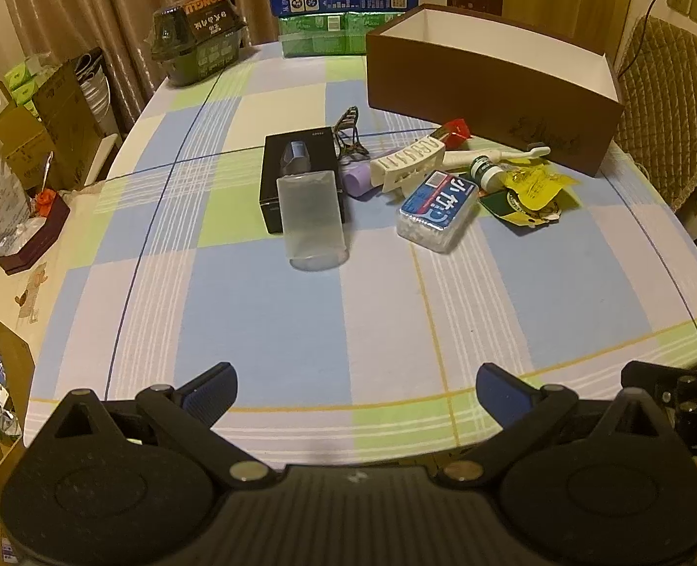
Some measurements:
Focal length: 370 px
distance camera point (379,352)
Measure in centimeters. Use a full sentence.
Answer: From where the picture was taken, point (379,352) is about 27.8 cm away.
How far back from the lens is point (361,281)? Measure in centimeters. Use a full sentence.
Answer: Measured from the camera, point (361,281) is 31.9 cm away.
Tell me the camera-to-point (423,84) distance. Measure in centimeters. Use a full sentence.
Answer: Point (423,84) has a depth from the camera of 42.0 cm.
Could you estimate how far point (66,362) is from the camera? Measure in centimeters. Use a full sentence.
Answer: From the viewpoint of this photo, point (66,362) is 28.2 cm away.
